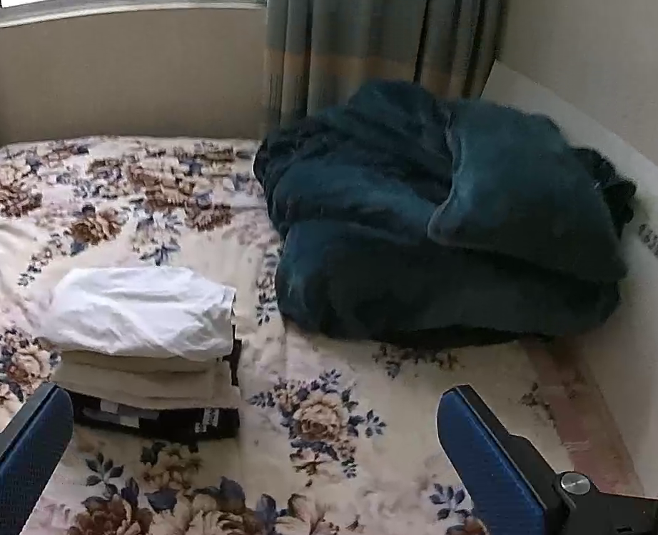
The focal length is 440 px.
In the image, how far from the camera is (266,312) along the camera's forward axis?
93.6 cm

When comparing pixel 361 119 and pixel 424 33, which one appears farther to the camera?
pixel 424 33

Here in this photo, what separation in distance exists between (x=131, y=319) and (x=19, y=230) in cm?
73.9

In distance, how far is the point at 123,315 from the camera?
63.2 centimetres

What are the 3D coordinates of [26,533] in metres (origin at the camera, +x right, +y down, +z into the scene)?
(-0.441, 0.422, 0.463)

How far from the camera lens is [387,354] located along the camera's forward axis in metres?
0.909

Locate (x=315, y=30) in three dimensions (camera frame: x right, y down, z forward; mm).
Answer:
(-22, -860, 1438)

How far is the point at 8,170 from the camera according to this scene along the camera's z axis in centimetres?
131.6

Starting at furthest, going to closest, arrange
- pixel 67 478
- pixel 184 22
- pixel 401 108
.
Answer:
pixel 184 22 > pixel 401 108 > pixel 67 478

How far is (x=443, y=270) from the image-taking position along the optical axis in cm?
78.4

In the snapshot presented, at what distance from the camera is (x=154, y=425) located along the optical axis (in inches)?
25.73

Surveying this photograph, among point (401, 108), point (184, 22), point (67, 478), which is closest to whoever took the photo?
point (67, 478)

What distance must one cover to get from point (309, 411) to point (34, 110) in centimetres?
178.4

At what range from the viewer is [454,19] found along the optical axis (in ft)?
4.822

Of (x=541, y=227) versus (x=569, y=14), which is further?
(x=569, y=14)

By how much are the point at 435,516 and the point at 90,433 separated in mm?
604

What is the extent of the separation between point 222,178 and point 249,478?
98.5 centimetres

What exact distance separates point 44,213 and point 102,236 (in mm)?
264

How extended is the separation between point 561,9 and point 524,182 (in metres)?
0.868

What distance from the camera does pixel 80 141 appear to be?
1.543m

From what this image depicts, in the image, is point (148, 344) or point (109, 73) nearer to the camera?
point (148, 344)

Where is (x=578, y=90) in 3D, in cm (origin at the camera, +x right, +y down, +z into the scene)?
(76.2, -50.3, 107.2)

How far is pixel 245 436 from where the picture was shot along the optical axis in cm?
70.7
